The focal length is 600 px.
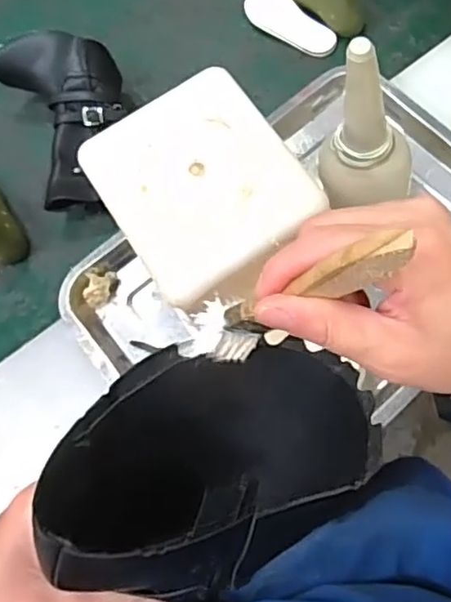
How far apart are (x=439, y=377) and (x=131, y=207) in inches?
10.38

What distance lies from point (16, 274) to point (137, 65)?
0.960 ft

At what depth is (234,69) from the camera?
71.0 centimetres

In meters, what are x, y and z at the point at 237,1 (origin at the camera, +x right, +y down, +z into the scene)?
(0.014, -0.386, 0.732)

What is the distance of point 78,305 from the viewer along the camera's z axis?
0.589 m

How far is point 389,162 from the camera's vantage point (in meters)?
0.512

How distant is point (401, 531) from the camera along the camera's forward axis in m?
0.418

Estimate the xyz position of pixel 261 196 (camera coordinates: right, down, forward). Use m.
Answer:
(0.025, -0.072, 0.406)

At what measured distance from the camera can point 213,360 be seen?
0.287m

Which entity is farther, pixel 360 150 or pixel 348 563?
pixel 360 150

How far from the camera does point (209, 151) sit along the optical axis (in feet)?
1.375

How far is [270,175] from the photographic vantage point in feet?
1.338

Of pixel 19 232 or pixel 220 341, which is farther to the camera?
pixel 19 232

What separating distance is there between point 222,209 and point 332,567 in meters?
0.235

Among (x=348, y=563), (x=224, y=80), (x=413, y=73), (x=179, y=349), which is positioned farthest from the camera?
(x=413, y=73)

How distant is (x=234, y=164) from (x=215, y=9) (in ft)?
1.404

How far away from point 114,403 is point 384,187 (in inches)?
13.64

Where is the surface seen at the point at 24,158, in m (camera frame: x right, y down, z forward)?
(-0.240, -0.174, 0.734)

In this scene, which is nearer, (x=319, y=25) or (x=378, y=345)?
(x=378, y=345)

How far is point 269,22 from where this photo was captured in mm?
711

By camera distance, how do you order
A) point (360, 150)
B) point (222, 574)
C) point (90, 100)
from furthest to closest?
1. point (90, 100)
2. point (360, 150)
3. point (222, 574)

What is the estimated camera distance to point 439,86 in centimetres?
58.2

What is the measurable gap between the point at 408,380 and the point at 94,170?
29.3cm
